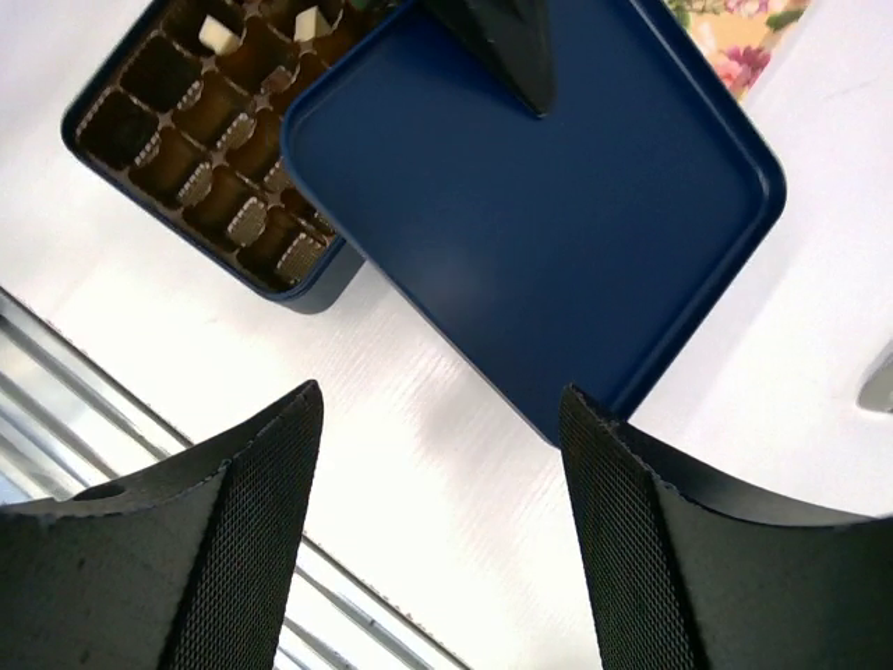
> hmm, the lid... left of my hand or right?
right
